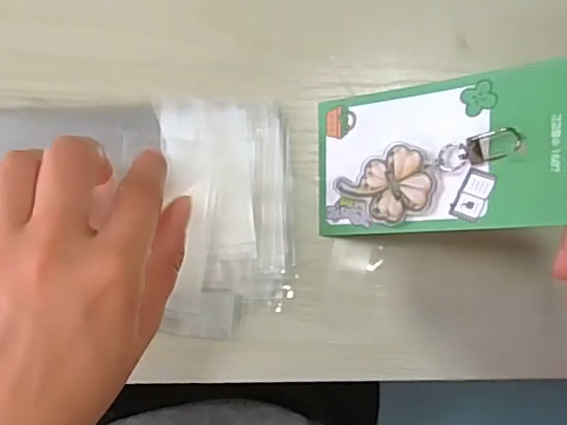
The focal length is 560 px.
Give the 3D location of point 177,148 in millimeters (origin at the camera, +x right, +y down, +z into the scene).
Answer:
(-51, -28, 267)

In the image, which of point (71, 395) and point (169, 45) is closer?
point (71, 395)

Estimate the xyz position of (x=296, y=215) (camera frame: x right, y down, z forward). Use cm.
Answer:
(0.5, 0.4, 28.7)

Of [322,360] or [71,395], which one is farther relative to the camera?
[322,360]

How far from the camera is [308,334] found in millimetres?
284

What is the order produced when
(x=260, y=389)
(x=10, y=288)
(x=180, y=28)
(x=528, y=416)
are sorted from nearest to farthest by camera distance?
1. (x=10, y=288)
2. (x=180, y=28)
3. (x=260, y=389)
4. (x=528, y=416)

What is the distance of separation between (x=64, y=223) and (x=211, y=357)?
0.368ft

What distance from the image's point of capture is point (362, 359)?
29.3cm

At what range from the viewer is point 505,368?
304mm

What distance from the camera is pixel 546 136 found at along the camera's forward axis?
0.25m

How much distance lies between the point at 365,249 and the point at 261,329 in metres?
0.07

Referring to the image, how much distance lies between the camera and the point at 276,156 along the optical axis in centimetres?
28.0

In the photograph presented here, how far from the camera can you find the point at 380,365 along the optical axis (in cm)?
29.6

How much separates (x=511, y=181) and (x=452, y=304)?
0.267ft

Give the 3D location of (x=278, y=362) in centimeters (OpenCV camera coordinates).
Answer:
(-0.3, 7.7, 27.7)

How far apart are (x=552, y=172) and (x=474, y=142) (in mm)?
32

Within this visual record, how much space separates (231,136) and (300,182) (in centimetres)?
4.2

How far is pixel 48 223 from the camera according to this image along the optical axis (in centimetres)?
19.1

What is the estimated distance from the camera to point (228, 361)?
10.67 inches

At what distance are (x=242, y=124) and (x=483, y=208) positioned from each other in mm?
115

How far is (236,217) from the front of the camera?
10.76 inches

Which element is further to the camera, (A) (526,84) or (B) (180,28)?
(B) (180,28)

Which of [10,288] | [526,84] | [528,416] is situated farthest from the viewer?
[528,416]
